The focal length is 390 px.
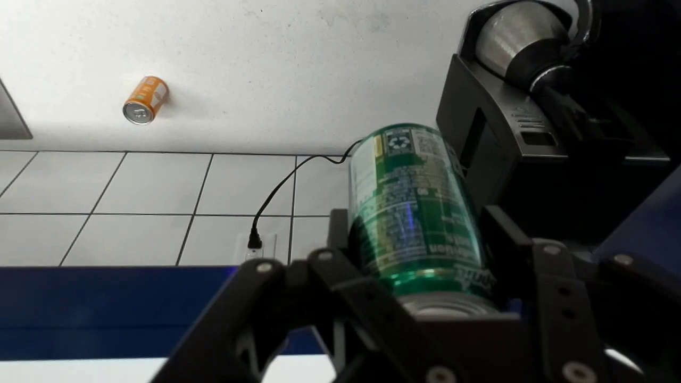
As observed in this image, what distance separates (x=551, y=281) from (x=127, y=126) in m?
0.96

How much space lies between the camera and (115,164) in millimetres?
883

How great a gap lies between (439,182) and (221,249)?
638mm

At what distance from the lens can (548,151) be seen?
54.9 cm

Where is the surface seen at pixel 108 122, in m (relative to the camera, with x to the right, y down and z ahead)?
(-0.524, -0.155, 0.872)

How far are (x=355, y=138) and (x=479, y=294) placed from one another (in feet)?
2.68

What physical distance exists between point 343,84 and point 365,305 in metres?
0.77

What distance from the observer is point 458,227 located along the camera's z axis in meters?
0.13

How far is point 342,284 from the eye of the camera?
0.335 feet

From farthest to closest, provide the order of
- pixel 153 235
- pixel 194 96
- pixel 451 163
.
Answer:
pixel 194 96, pixel 153 235, pixel 451 163

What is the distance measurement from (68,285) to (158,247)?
452 millimetres

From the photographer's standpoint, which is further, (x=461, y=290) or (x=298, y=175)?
(x=298, y=175)

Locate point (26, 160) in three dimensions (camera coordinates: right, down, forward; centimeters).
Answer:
(-71.1, -6.9, 87.7)

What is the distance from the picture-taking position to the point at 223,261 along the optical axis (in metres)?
0.70

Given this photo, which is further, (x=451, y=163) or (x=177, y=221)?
(x=177, y=221)

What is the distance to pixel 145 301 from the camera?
28.0 centimetres

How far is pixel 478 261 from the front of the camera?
126 mm

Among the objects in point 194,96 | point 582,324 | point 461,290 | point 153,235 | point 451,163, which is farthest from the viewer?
point 194,96

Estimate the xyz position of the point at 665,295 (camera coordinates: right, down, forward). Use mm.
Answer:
(84, 27, 102)

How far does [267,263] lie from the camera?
11.7cm

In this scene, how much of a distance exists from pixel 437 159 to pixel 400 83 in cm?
70.2

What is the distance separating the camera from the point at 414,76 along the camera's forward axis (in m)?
0.81
